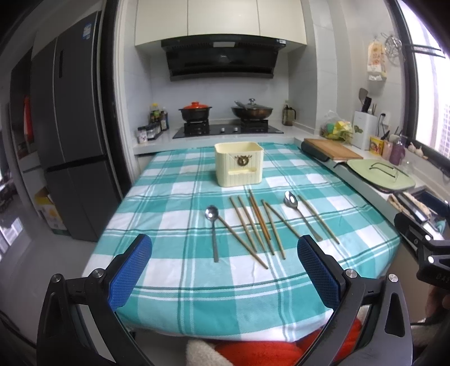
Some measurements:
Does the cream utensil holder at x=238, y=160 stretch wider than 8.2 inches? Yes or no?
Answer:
no
